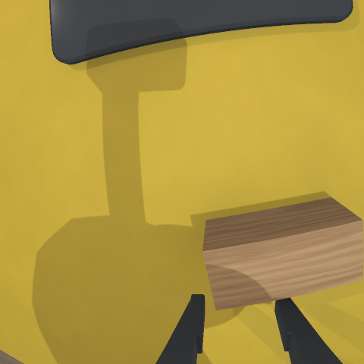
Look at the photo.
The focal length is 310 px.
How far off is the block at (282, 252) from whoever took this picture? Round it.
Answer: 12 cm
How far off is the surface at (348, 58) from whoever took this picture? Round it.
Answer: 13 cm
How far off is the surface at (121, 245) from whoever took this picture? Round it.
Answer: 17 cm
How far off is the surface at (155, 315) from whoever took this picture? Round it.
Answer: 18 cm
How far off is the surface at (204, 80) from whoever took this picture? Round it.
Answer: 15 cm
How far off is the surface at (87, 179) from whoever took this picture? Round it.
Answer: 16 cm
